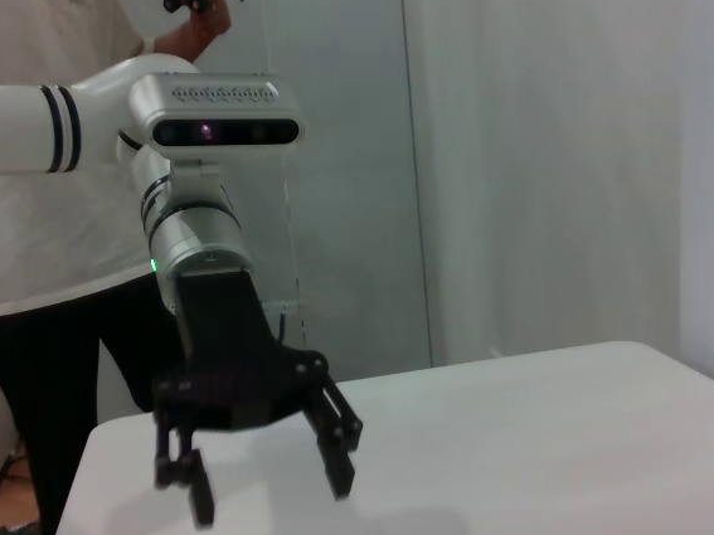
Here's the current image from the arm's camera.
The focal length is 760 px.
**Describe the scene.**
A white robot arm with a black gripper reaches over a bare white table. Someone in a light top and dark trousers stands behind it on the left, and pale panels and a whitish curtain-like surface fill the background.

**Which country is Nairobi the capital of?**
Nairobi is the capital of Kenya.

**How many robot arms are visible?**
There is one robot arm visible.

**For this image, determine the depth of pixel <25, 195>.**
About 105 cm.

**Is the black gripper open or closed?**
The black gripper is open, with its fingers spread apart.

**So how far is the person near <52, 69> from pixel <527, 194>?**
80 cm

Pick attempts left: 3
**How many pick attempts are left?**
There are 3 pick attempts left.

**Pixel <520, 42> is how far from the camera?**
Approximately 130 cm.

